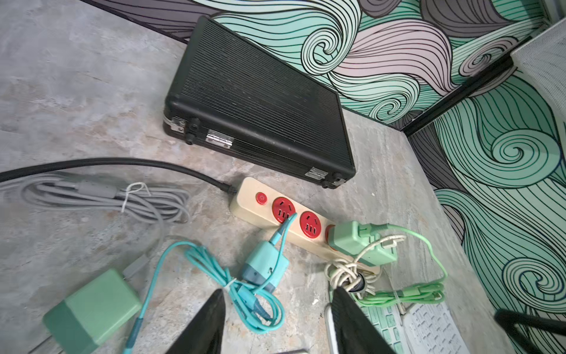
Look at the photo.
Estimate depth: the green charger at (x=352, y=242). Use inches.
The depth is 9.8 in.
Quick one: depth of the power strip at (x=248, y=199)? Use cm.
The depth is 25.3 cm.
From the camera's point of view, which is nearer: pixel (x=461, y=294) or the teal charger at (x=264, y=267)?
It's the teal charger at (x=264, y=267).
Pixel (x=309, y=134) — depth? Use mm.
Around 318 mm.
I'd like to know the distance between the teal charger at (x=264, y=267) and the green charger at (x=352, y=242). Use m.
Roughly 0.112 m.
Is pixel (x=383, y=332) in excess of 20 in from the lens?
No.
